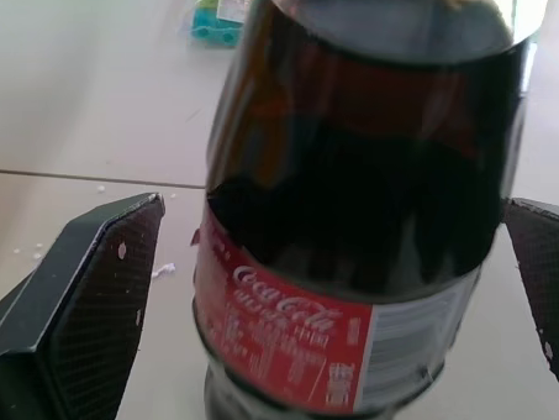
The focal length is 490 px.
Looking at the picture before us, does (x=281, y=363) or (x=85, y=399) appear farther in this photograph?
(x=281, y=363)

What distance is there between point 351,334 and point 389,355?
0.011 meters

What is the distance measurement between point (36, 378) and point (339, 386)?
53 mm

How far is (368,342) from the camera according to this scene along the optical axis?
0.082 m

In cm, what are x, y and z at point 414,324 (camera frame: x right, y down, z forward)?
(2.3, 1.9, 8.4)

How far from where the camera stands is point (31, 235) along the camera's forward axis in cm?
20.4

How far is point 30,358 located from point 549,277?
8.0 centimetres

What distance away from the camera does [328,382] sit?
9.0 centimetres

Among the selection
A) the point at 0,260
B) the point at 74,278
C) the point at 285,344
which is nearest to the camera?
the point at 74,278

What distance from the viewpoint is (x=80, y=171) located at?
9.03 inches

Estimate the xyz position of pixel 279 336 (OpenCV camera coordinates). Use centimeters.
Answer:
(0.0, 2.2, 8.5)

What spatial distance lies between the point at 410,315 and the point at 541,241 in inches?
1.08

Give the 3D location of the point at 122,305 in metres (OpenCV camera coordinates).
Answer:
(-0.025, 0.015, 0.077)

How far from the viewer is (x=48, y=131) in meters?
0.248

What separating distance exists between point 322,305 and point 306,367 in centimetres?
1.6

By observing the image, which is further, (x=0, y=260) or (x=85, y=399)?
(x=0, y=260)

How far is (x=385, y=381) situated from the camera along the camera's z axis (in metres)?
0.091

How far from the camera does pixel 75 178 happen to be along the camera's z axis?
0.745ft

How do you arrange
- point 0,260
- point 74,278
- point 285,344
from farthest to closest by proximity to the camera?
point 0,260, point 285,344, point 74,278

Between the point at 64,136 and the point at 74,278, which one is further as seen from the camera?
the point at 64,136

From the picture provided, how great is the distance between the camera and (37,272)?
6.5 centimetres

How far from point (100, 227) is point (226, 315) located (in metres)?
0.030

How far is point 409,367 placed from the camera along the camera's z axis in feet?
0.302
